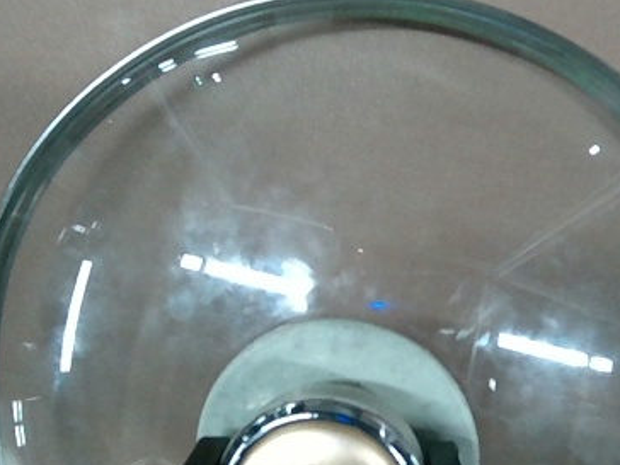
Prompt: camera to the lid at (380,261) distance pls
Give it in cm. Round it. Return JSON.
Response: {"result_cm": 20}

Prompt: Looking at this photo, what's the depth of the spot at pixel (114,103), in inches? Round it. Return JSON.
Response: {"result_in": 8}

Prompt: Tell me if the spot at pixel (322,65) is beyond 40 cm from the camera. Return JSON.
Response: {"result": false}

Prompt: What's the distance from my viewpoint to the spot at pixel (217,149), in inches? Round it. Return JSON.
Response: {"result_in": 8}

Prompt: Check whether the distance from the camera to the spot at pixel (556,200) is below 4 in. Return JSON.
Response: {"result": false}

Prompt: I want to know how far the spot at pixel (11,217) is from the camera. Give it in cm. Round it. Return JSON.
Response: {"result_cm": 19}

